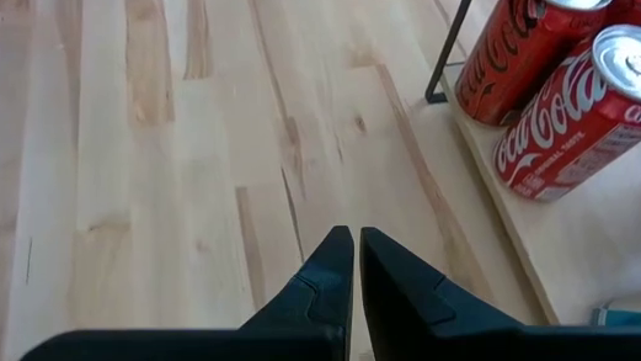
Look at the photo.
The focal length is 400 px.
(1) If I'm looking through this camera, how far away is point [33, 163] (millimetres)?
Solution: Around 351 mm.
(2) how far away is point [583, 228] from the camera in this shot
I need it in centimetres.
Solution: Around 30.2 cm.
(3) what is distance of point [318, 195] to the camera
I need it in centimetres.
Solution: Around 35.3 cm.
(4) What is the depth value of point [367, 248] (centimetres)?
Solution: Around 9.2 cm.
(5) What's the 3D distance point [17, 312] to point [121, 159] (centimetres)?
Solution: Around 14.0 cm.
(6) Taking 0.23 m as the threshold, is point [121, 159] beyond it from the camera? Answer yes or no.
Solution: Yes.
